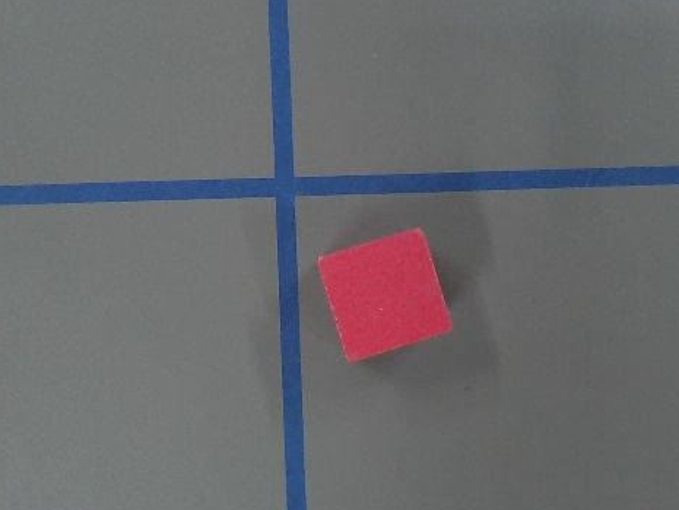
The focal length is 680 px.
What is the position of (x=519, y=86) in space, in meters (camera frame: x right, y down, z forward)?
(0.093, -0.087, 0.352)

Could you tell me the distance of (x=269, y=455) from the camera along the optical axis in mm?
348

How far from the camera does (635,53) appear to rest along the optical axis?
1.161 ft

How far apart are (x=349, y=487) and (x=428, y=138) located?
0.186 m

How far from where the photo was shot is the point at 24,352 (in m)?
0.345

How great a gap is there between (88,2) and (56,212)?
0.107 meters

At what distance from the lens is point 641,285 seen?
35.3 centimetres

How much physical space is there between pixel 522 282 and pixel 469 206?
48 millimetres

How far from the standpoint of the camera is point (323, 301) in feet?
1.146

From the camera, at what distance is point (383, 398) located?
35.0 centimetres

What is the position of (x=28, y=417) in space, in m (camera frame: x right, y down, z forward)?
(-0.157, 0.082, 0.345)

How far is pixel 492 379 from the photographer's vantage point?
1.153 ft

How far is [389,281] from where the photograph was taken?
0.299 meters

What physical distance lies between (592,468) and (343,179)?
0.201 metres

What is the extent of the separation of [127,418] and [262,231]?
0.117 m

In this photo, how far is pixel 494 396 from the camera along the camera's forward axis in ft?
1.153

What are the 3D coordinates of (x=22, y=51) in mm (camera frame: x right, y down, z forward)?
(-158, -101, 346)

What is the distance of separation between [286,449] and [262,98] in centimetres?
18.0
